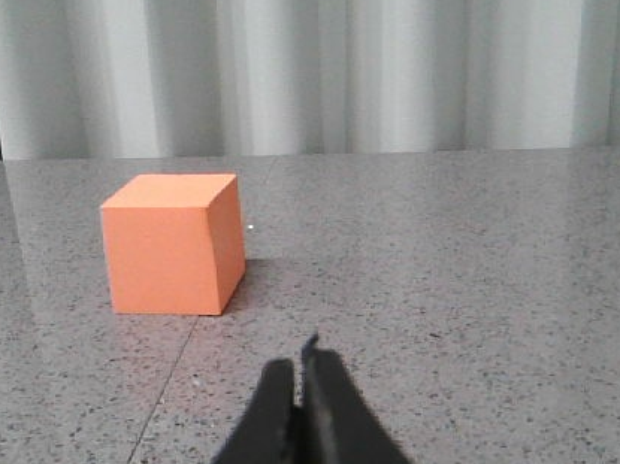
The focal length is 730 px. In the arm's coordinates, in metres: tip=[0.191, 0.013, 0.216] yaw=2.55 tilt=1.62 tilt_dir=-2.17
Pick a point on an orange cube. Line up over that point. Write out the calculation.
Orange cube: pixel (172, 242)
Spot straight below the gripper: below the picture
Error right in the picture ≈ -0.069 m
Error up in the picture ≈ 0.259 m
Picture right, in the arm's axes = (cos(yaw), sin(yaw)) = (cos(2.55), sin(2.55)) = (-0.830, 0.558)
Picture up, in the arm's axes = (-sin(yaw), cos(yaw)) = (-0.558, -0.830)
Move = error right × picture right + error up × picture up = -0.069 × (-0.830, 0.558) + 0.259 × (-0.558, -0.830) = (-0.087, -0.253) m
Goal = tip + move = (0.191, 0.013) + (-0.087, -0.253) = (0.104, -0.240) m
Length of the move = √((-0.087)² + (-0.253)²) = 0.268 m
Lined up before the move (within 0.02 m)? 0.268 ≥ 0.02, so no
